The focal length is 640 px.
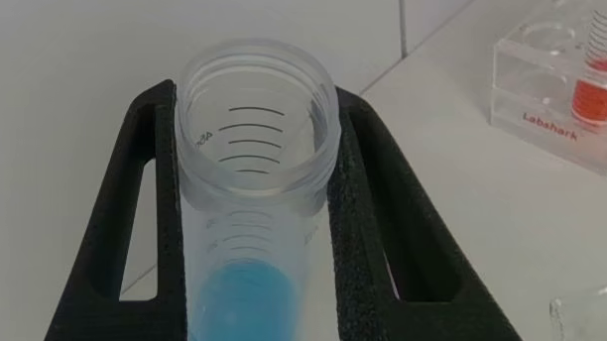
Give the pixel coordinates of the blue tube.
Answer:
(249, 247)

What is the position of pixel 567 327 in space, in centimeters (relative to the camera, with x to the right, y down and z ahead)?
(14.2, 8.5, 38.8)

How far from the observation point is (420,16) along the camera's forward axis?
1.744ft

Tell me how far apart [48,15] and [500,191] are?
0.313 metres

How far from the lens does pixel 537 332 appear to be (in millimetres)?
389

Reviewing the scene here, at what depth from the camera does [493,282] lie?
0.415m

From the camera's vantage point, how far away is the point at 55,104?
31.7 centimetres

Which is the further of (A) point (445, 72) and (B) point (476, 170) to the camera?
(A) point (445, 72)

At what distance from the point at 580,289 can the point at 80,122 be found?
300 millimetres

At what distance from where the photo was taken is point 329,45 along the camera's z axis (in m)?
0.465

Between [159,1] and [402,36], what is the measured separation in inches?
9.70

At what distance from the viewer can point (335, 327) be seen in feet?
1.347

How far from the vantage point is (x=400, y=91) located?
52.5 centimetres

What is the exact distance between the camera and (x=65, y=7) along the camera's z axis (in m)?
0.295

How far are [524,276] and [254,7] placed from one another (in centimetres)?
22.9

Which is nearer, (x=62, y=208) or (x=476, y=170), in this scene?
(x=62, y=208)

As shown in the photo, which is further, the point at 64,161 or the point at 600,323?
the point at 600,323

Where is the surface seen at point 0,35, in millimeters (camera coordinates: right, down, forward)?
(-141, -63, 277)
